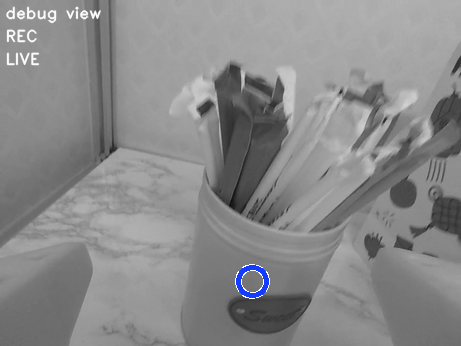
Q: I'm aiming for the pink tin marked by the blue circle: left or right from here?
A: Right.
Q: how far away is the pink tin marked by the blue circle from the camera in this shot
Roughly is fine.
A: 17cm.
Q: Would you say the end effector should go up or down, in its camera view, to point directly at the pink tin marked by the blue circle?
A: Down.
